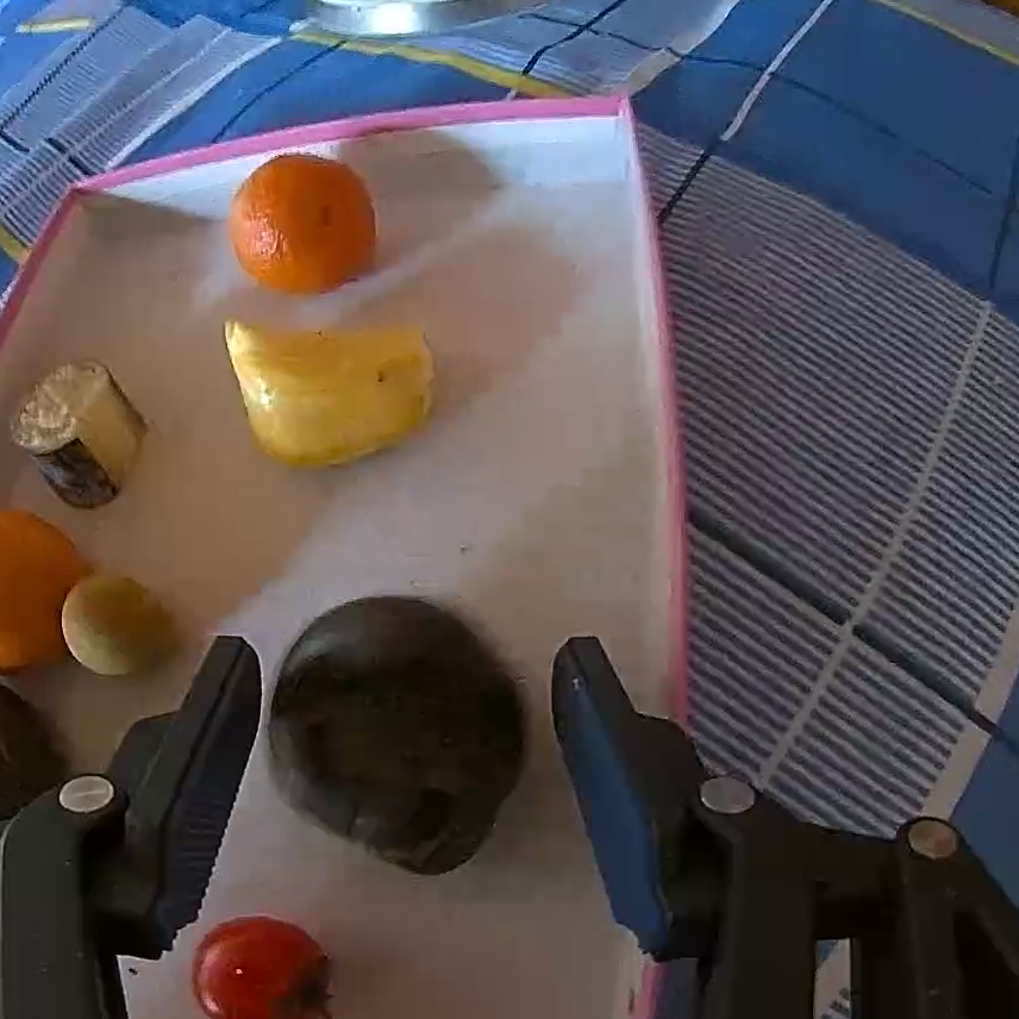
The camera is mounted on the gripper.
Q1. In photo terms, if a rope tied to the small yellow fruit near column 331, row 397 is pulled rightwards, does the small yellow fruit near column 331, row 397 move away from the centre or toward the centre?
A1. toward the centre

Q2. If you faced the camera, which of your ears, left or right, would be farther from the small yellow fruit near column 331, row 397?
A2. left

